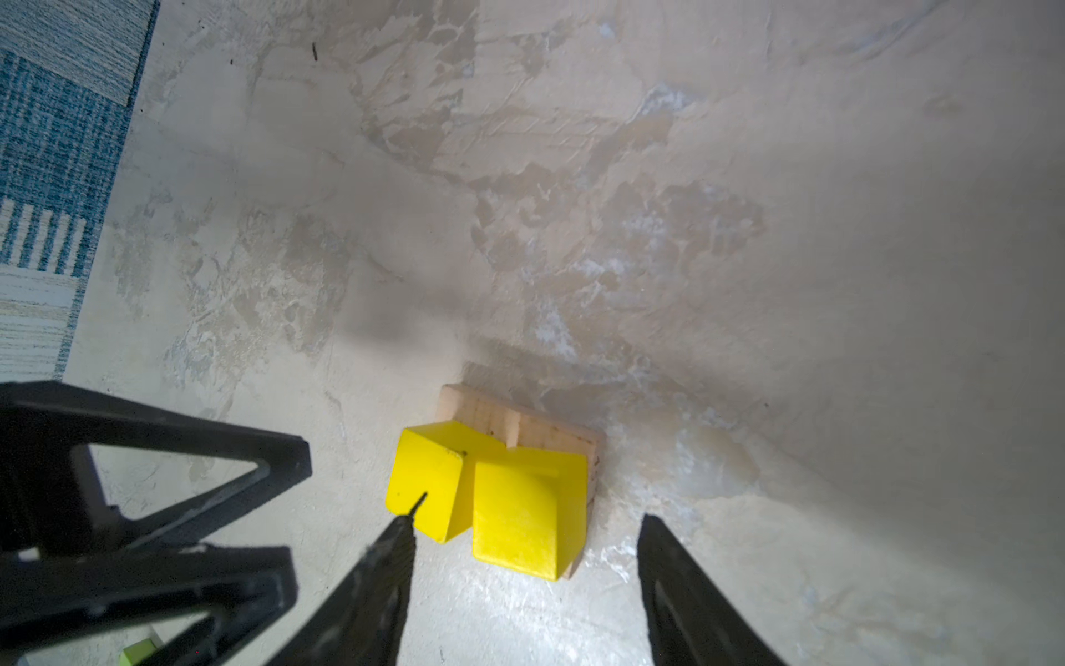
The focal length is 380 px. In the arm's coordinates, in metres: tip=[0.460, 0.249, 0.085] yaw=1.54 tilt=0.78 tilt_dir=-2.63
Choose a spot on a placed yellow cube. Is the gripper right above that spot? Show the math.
Placed yellow cube: at (530, 489)
Going straight down, the gripper lands at: (556, 516)
Offset right in the image ~ -0.009 m
Offset up in the image ~ 0.007 m
Image right, in the arm's axes = (cos(yaw), sin(yaw)) = (cos(1.54), sin(1.54)) = (0.031, 1.000)
Image up, in the arm's axes = (-sin(yaw), cos(yaw)) = (-1.000, 0.031)
Move = offset right * image right + offset up * image up = -0.009 * (0.031, 1.000) + 0.007 * (-1.000, 0.031) = (-0.007, -0.009) m
Goal = tip + move = (0.460, 0.249) + (-0.007, -0.009) = (0.453, 0.240) m
Distance to move = sqrt((-0.007)**2 + (-0.009)**2) = 0.011 m
Lined up (within 0.02 m)? 0.011 < 0.02, so yes
